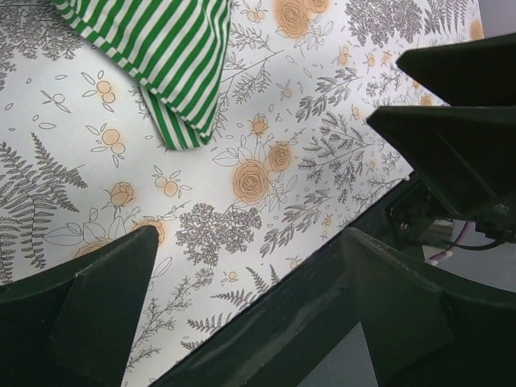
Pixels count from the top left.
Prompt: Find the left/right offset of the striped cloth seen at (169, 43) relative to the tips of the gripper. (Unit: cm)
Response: Left 6cm

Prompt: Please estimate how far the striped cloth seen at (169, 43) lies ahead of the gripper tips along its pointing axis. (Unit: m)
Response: About 0.14m

